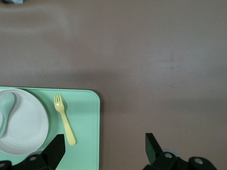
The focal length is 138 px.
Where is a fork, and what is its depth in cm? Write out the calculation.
Position in the image: (64, 118)
Edge pixels: (55, 94), (72, 145)
Span in the image = √((72 − 55)² + (145 − 94)²) = 54 px
True span ≈ 15.9 cm
Depth = focal length × true span / span in the image = 138 × 15.9 / 54 = 40.6 cm
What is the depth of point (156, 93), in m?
0.377
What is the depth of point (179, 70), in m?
0.366
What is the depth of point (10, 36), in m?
0.390
